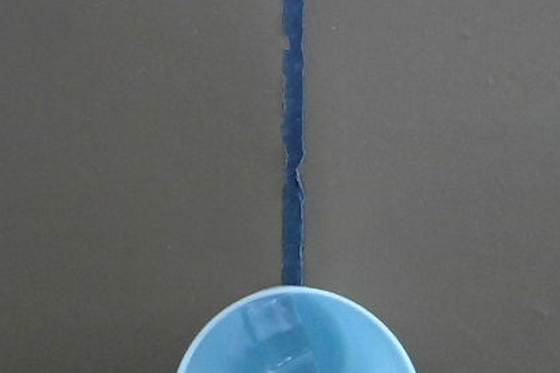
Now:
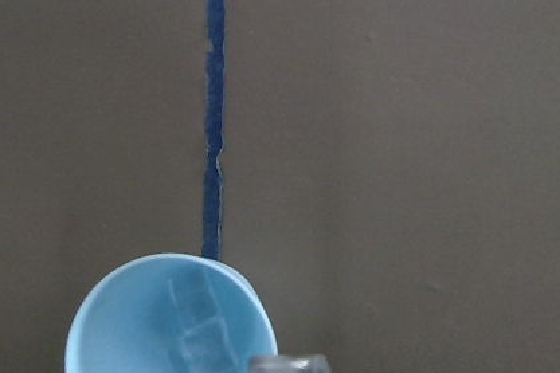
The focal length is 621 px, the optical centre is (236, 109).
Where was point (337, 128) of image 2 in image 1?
[431, 135]
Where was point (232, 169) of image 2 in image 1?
[315, 181]
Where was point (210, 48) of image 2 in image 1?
[286, 46]
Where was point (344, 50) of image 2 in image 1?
[437, 49]
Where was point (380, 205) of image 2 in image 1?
[481, 222]
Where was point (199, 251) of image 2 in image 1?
[280, 276]
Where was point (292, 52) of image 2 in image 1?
[379, 51]
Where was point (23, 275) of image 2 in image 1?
[76, 303]
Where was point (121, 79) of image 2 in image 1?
[186, 80]
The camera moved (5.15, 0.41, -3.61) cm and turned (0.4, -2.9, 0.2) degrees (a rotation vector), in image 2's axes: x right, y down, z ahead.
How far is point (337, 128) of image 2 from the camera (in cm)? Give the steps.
Same point in image 1: (431, 135)
Lens distortion: small
Corrected for the turn = (431, 135) rotated by (-0.4, 2.9, -0.2) degrees = (466, 139)
Parallax in x = 466 - 337 = 129 px
Pixels from centre = 466 - 236 = 230 px
Depth = (focal length * move right - pixels from centre * move ahead) / parallax = (621 * 5.15 - 230 * (-3.61)) / 129 = (3198.15 - (-830.3)) / 129 = 4028.45 / 129 = 31.2 cm
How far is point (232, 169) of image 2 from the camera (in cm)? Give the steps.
Same point in image 1: (315, 181)
Lens distortion: small
Corrected for the turn = (315, 181) rotated by (-0.4, 2.9, -0.2) degrees = (348, 186)
Parallax in x = 348 - 232 = 116 px
Pixels from centre = 348 - 236 = 112 px
Depth = (focal length * move right - pixels from centre * move ahead) / parallax = (621 * 5.15 - 112 * (-3.61)) / 116 = (3198.15 - (-404.32)) / 116 = 3602.47 / 116 = 31.1 cm
